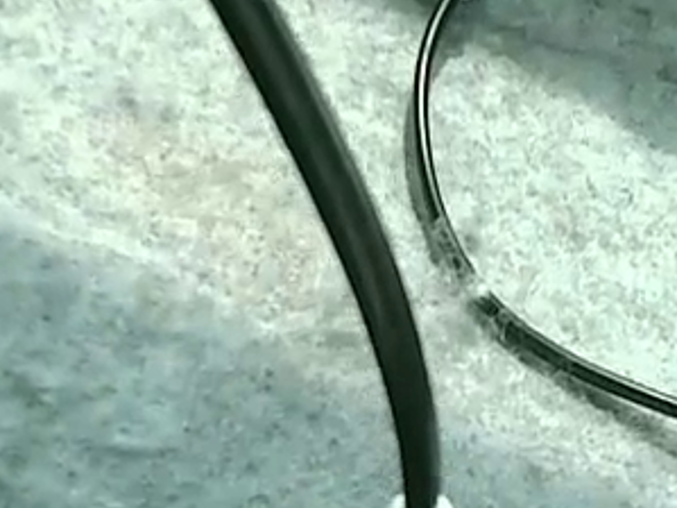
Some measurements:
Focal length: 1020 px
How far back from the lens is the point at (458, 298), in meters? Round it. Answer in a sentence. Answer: From the viewpoint of this photo, the point at (458, 298) is 0.21 m away.
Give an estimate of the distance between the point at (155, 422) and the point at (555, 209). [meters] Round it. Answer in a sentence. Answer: As the crow flies, the point at (155, 422) to the point at (555, 209) is 0.10 m.
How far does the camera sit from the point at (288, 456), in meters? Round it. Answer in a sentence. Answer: The range from the camera to the point at (288, 456) is 0.20 m.
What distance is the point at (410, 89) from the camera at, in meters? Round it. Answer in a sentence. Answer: As far as I can tell, the point at (410, 89) is 0.24 m from the camera.
